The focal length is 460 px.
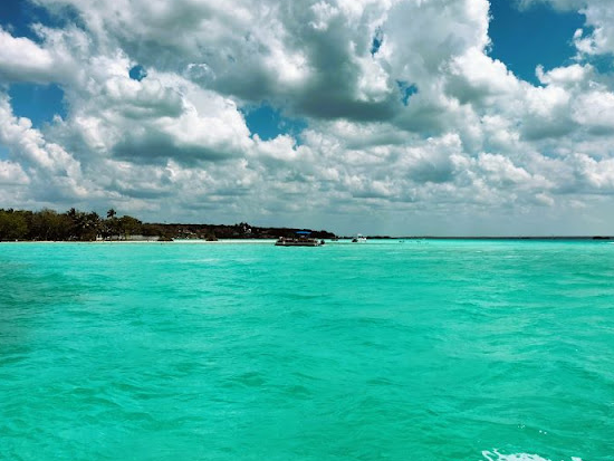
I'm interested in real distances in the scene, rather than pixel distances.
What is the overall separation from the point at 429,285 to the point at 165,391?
34.4 m

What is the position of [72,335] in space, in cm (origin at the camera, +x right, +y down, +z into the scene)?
(-1035, 463, 2033)

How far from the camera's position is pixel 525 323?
23599mm

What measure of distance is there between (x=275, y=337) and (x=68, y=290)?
82.6ft

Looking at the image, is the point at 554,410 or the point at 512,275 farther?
the point at 512,275

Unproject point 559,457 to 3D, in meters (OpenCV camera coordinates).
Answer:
(4.66, 4.18, 8.60)

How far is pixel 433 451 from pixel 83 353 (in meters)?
13.4

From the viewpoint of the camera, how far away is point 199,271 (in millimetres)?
61283

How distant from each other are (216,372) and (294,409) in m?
4.18

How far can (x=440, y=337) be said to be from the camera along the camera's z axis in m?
20.1

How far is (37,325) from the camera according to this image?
74.4 ft

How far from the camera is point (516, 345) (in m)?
18.4

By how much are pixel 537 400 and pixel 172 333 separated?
15.1m

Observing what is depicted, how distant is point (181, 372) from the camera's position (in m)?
14.5

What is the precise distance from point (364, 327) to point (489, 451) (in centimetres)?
1364

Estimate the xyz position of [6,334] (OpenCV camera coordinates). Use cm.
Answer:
(-1328, 459, 2035)

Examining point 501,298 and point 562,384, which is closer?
point 562,384

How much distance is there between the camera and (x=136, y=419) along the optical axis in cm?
1060

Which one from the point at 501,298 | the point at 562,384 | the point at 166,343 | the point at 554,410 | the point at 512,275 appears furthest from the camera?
the point at 512,275

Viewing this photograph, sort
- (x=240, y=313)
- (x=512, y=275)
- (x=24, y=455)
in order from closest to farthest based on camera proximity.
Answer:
(x=24, y=455) → (x=240, y=313) → (x=512, y=275)

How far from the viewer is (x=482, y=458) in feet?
28.3

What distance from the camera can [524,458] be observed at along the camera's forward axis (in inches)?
338
